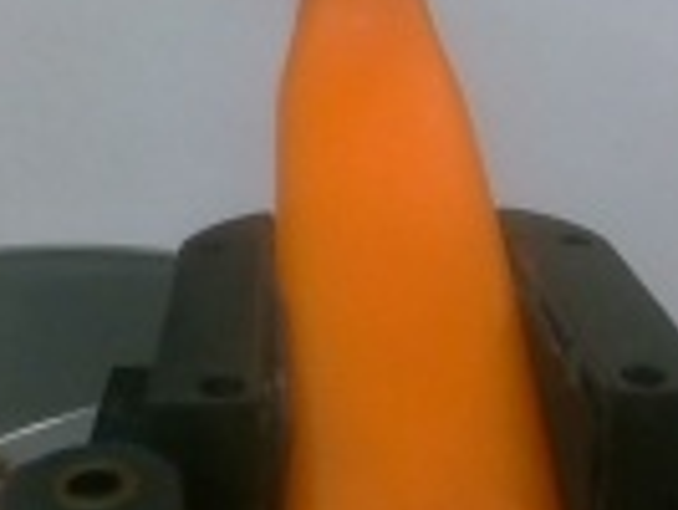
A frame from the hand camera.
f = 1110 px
A string stretched from the orange spatula at (405, 395) to the surface at (609, 430) would measure 17 millimeters.
Between the surface at (629, 232) and the orange spatula at (405, 395), the nearer to the camera turns out to be the orange spatula at (405, 395).
Relative to the camera, the surface at (89, 298) sits at a depth of 191 millimeters.
Measured from the camera, the surface at (99, 216) is 266 millimeters away.
The surface at (609, 430) lies at roughly 78 millimeters from the camera.
The depth of the surface at (624, 405) is 77 millimeters.
Depth comparison of the surface at (593, 436) and the surface at (323, 221): the farther is the surface at (323, 221).
